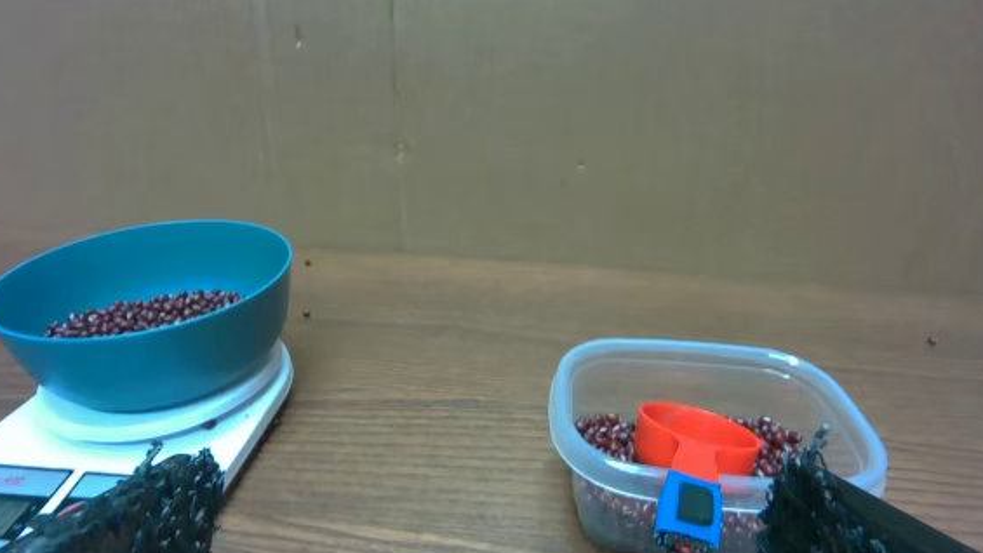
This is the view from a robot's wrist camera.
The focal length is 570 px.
Tool tip moves 0.09 m along its heading. Still short of the plastic tub at (738, 379) afterwards? True or false?
Answer: True.
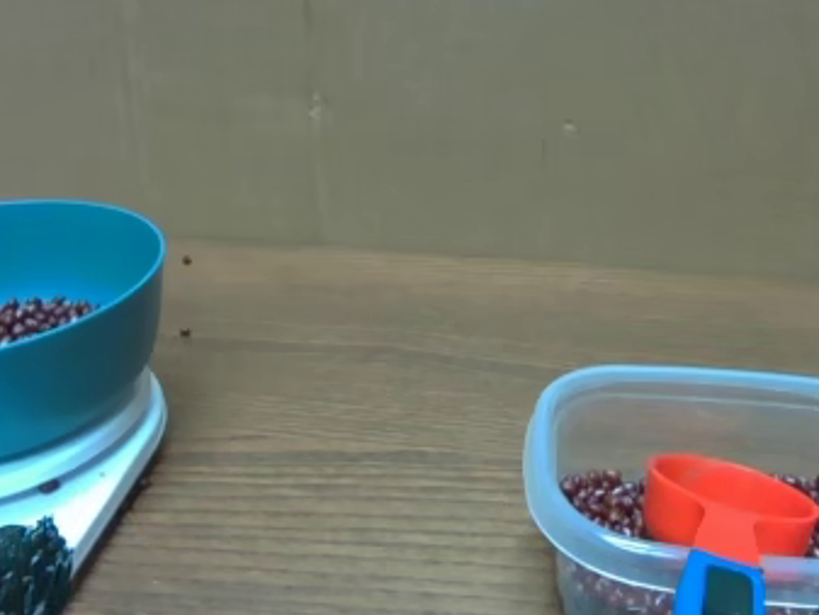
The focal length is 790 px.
Tool tip moves 0.27 m along its heading. Still short of the plastic tub at (800, 426) afterwards? True or false?
Answer: False.
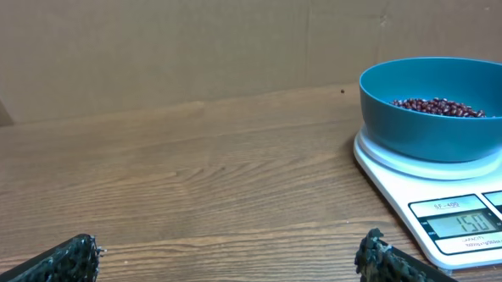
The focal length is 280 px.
Tool tip moves 0.4 m along its heading. Still short of the scale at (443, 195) afterwards? True or false?
Answer: False.
